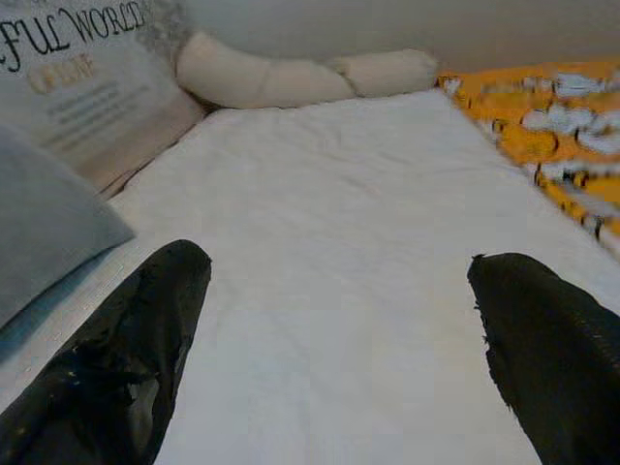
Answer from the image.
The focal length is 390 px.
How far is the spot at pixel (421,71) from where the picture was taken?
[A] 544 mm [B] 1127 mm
[B]
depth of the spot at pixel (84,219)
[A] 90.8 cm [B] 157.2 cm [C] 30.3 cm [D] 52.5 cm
[D]
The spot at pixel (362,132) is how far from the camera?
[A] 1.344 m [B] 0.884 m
[B]
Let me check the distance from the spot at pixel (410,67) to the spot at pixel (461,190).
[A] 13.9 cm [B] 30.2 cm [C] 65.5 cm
[C]
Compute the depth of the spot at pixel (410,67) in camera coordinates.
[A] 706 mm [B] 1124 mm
[B]
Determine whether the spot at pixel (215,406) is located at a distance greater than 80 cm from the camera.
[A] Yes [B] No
[B]
